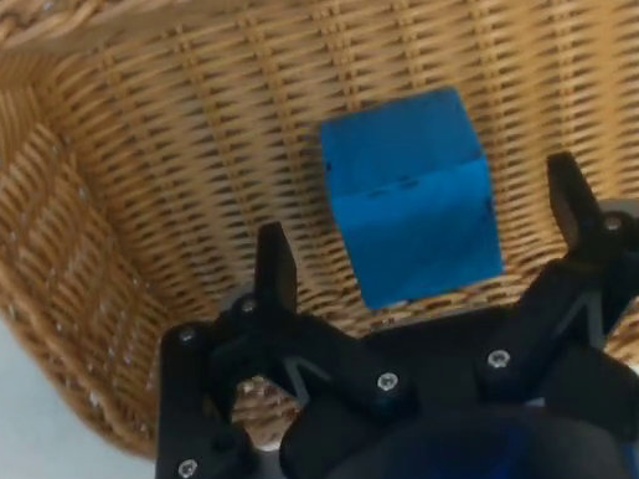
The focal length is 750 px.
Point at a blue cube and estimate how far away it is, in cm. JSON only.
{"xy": [412, 196], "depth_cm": 24.2}
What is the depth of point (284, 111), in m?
0.272
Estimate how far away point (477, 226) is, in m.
0.249
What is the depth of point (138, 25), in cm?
24.5
